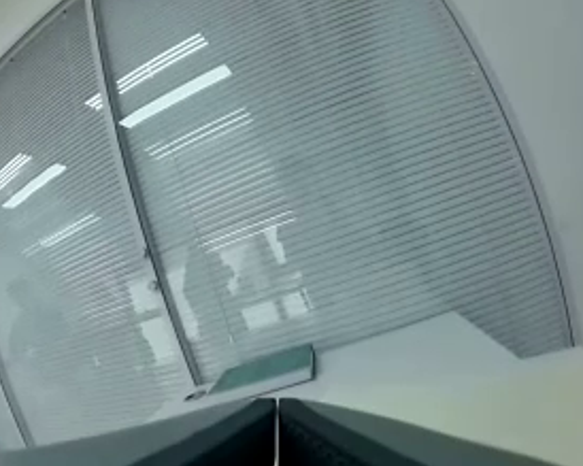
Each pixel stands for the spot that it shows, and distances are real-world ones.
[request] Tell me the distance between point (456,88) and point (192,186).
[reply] 30.9 in
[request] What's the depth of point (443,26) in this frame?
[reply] 29.9 in
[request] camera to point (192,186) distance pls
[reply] 36.3 in
